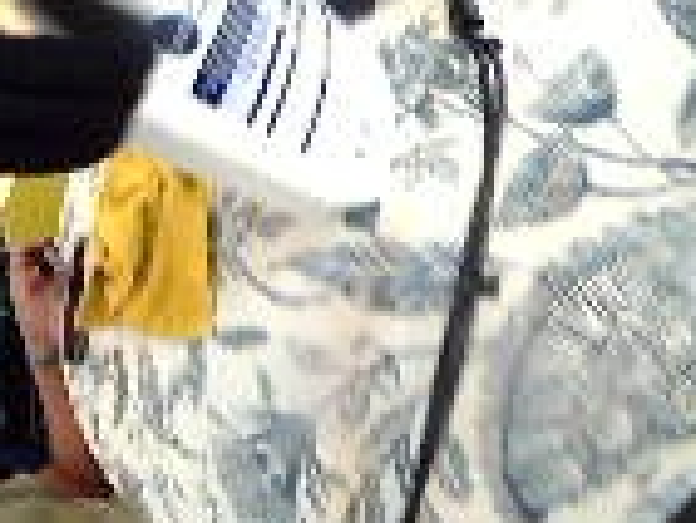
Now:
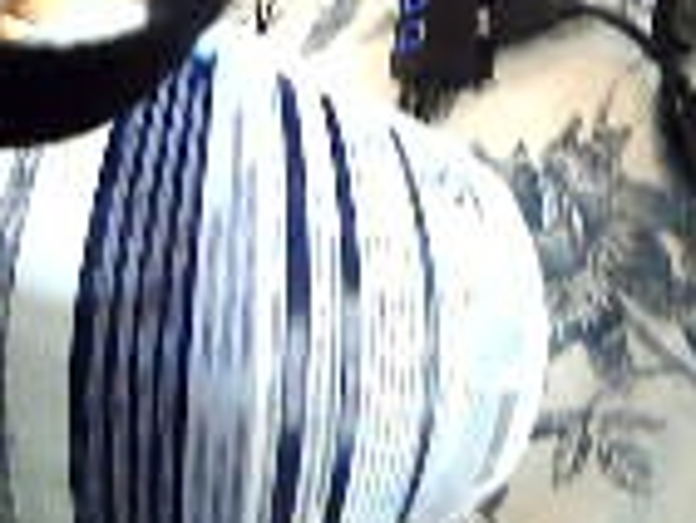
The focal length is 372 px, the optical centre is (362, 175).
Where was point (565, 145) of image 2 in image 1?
[406, 33]
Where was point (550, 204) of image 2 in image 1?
[398, 60]
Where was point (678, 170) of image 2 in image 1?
[455, 30]
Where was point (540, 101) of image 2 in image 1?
[395, 17]
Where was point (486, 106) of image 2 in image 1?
[368, 22]
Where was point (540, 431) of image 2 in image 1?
[394, 165]
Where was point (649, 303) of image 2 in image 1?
[443, 88]
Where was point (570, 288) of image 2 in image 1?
[405, 92]
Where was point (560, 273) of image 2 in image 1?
[400, 86]
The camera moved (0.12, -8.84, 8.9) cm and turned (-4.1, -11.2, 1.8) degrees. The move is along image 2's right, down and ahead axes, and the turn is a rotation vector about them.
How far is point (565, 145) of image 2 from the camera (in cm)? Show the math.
Match in image 1: (406, 33)
Lens distortion: too large to triangulate
Estimated depth: about 10.1 cm
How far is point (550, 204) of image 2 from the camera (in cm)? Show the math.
Match in image 1: (398, 60)
Lens distortion: too large to triangulate
Estimated depth: about 10.0 cm
